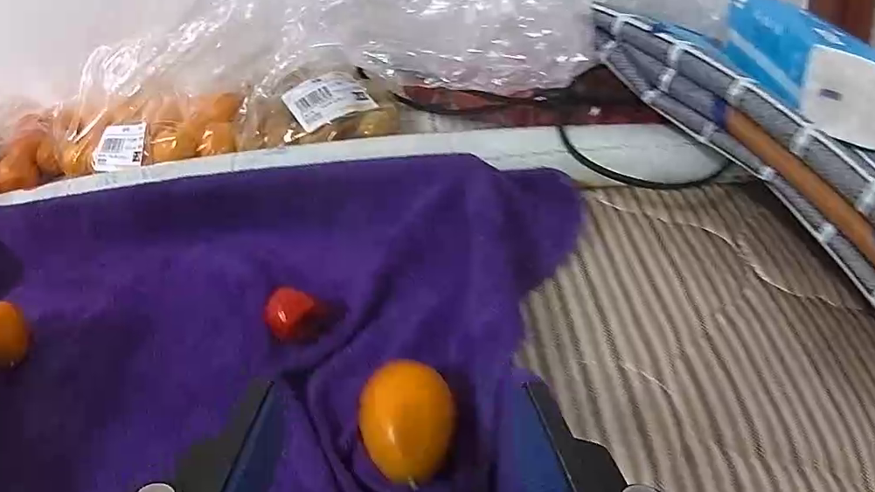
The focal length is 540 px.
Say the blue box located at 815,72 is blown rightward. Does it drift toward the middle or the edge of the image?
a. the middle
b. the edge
b.
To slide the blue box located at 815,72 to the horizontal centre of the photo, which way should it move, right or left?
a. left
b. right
a.
